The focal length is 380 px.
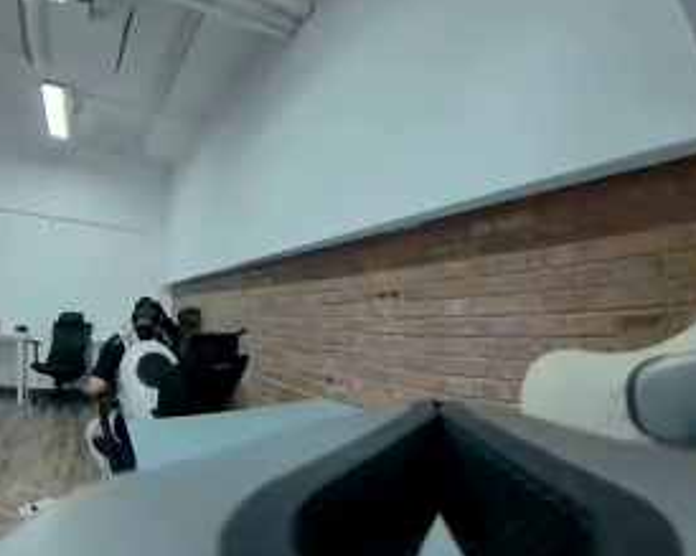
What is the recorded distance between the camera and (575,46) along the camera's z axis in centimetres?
66.0

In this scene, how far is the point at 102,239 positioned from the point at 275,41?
379.9 cm

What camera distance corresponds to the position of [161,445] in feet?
3.62

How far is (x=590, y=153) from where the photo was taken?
65.2 centimetres

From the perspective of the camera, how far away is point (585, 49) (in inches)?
25.20

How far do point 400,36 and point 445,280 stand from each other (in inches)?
35.24

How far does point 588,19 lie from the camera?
625 mm

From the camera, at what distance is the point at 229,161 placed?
2786 mm

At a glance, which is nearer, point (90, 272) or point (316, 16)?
point (316, 16)

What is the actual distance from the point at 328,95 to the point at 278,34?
85.7 cm

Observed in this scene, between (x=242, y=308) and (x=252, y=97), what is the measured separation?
1.47 meters

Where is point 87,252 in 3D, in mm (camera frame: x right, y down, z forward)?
(-3334, -224, 4669)

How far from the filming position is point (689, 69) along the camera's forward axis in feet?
1.51

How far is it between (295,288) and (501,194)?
136.7 centimetres

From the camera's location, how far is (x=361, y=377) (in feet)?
5.02

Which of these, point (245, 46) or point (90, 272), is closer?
point (245, 46)

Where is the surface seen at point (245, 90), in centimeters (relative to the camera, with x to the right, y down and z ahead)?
(-83.1, -138.8, 272.0)

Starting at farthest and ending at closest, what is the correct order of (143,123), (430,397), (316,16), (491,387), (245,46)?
(143,123)
(245,46)
(316,16)
(430,397)
(491,387)

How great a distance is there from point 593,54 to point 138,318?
2.35m

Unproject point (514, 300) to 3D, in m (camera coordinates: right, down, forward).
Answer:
(0.440, 0.071, 0.965)

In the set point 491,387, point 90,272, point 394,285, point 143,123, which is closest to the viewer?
point 491,387

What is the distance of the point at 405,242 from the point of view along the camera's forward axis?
134.7 centimetres

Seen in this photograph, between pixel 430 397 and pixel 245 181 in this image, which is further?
pixel 245 181
